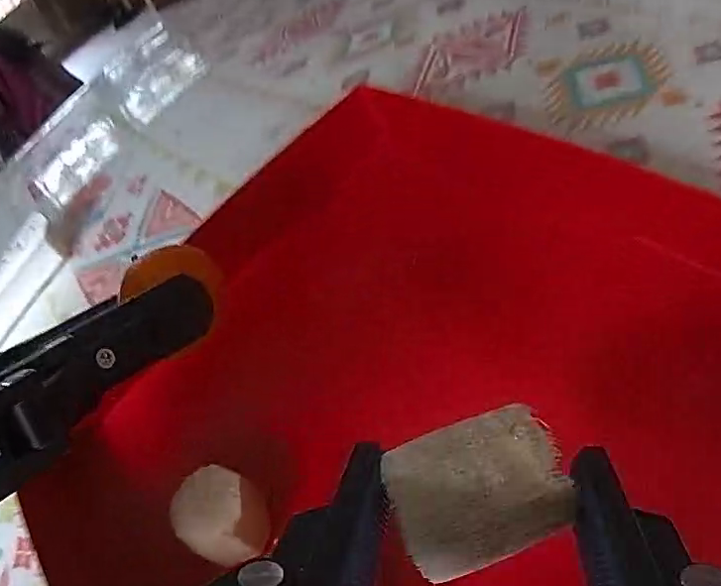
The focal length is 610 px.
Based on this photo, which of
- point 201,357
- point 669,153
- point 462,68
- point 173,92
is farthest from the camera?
point 173,92

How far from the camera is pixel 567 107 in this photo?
26.0cm

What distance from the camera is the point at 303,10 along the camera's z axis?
1.579ft

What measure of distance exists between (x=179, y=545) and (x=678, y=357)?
181mm

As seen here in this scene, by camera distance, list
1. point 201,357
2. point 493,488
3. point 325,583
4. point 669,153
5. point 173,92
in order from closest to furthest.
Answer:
point 325,583 < point 493,488 < point 669,153 < point 201,357 < point 173,92

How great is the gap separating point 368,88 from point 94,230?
8.87 inches

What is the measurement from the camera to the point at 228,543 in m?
0.176

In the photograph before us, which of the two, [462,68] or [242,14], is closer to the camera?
[462,68]

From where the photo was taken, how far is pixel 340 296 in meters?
0.239

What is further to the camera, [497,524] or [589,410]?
[589,410]

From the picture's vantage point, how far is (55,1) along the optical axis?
404.9 cm

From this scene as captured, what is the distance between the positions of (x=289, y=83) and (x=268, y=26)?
5.46 inches

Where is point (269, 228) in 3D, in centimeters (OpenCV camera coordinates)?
(-4.2, -2.9, 27.7)

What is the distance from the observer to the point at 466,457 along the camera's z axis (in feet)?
0.353

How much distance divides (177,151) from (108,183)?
67 millimetres

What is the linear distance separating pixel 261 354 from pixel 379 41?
0.240 meters

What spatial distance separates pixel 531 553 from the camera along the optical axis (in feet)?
0.490

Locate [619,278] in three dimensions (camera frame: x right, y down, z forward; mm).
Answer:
(85, -5, 189)

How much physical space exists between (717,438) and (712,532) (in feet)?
0.091

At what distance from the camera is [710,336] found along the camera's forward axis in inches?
6.39

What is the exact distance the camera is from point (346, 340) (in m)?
0.224

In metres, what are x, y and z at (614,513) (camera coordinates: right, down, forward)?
(0.040, 0.036, 0.087)

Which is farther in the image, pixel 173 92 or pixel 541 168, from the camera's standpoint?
pixel 173 92
